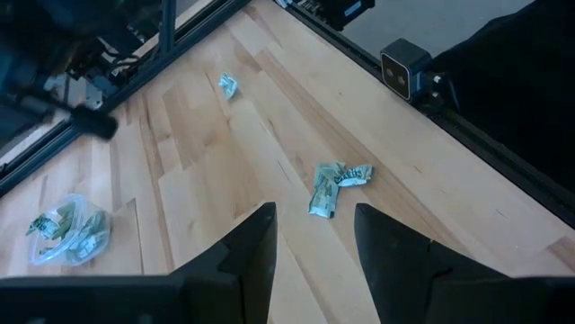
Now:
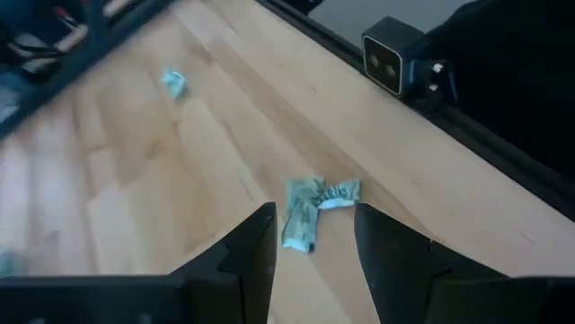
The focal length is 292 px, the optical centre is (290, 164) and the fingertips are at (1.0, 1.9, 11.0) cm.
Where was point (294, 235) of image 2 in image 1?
[318, 204]
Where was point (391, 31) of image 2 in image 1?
[402, 49]
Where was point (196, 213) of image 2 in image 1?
[243, 188]
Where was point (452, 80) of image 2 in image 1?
[453, 90]
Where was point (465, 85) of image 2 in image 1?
[465, 94]
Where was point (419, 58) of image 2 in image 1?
[423, 72]
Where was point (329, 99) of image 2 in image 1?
[352, 102]
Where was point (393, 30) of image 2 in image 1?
[404, 49]
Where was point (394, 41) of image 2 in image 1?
[404, 58]
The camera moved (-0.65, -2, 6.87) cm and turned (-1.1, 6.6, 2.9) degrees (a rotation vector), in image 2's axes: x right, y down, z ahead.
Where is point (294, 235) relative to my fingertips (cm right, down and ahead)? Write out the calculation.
Match in image 1: (318, 204)
Lens distortion: small
With the camera's turn undone = (318, 204) rotated by (1.1, -6.6, -2.9) degrees = (286, 198)
Parallax in y = 198 − 235 = -37 px
Pixels from centre = 198 − 164 = 34 px
Depth = (focal length × move down − pixels from centre × move ahead) ÷ parallax = (292 × (-2) − 34 × 6.87) ÷ (-37) = (-584 − 233.58) ÷ (-37) = -817.58 ÷ (-37) = 22.1 cm
Right of the camera = (x − centre x) × depth ÷ focal length = (294 − 290) × 22.1 ÷ 292 = 0.3 cm
Down from the camera = (y − centre y) × depth ÷ focal length = (235 − 164) × 22.1 ÷ 292 = 5.4 cm
From the fingertips = (right, down, depth) − fingertips = (0.3, 5.4, 22.1) − (1.0, 1.9, 11.0) = (-0.7, 3.5, 11.1) cm
Between the fingers? no
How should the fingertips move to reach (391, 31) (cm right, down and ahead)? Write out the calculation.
Match in image 1: (402, 49)
Lens distortion: small
With the camera's turn undone = (402, 49) rotated by (1.1, -6.6, -2.9) degrees = (360, 42)
Parallax in x = 360 − 391 = -31 px
Pixels from centre = 360 − 290 = 70 px
Depth = (focal length × move right − pixels from centre × move ahead) ÷ parallax = (292 × (-0.65) − 70 × 6.87) ÷ (-31) = (-189.8 − 480.9) ÷ (-31) = -670.7 ÷ (-31) = 21.6 cm
Right of the camera ≈ 7.6 cm
Down from the camera ≈ -10.0 cm
From the fingertips = (right, down, depth) − fingertips = (7.6, -10.0, 21.6) − (1.0, 1.9, 11.0) = (6.6, -11.9, 10.6) cm
Between the fingers? no
